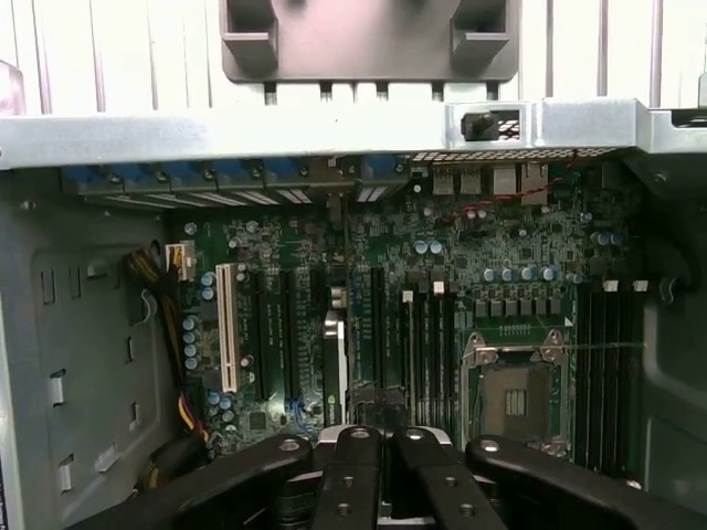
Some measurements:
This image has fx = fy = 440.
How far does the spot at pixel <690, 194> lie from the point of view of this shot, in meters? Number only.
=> 0.239
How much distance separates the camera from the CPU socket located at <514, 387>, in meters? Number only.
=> 0.304
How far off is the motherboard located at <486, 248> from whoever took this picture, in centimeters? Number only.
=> 29.9
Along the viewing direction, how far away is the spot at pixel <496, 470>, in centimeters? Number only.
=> 9.5
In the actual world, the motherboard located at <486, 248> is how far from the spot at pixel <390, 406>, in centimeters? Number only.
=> 18.7
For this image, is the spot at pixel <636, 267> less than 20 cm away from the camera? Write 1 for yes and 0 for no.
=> 0
